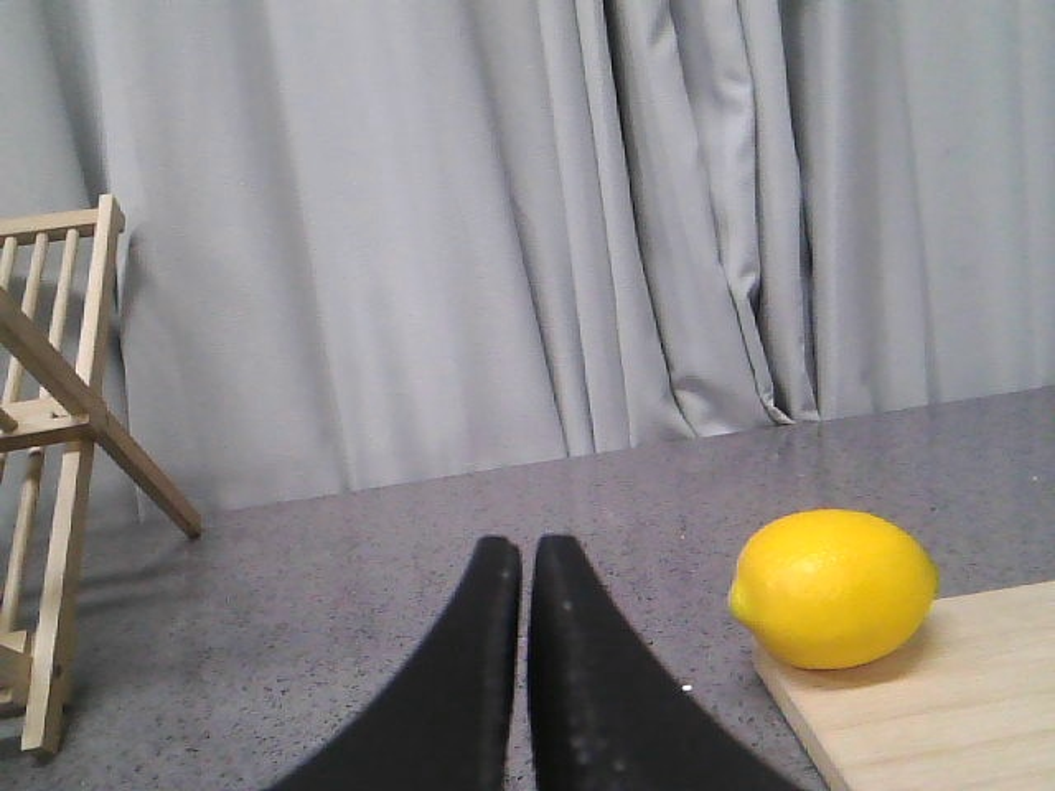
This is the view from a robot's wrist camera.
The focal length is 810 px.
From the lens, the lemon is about 327 millimetres away.
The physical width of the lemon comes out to 86 millimetres.
